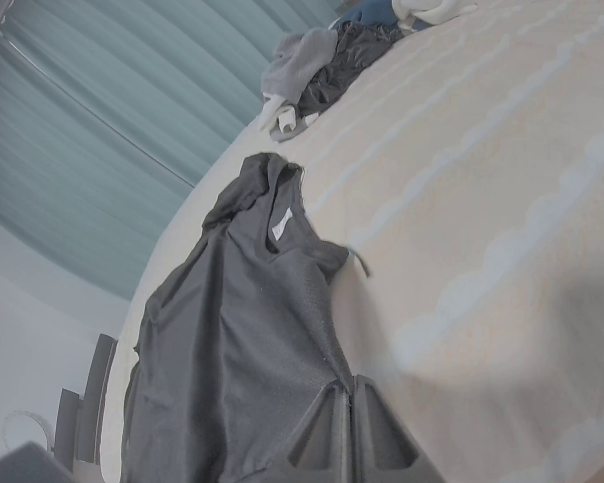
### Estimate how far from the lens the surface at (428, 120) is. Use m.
0.165 meters

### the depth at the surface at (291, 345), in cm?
13.2 centimeters

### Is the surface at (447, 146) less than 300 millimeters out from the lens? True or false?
true

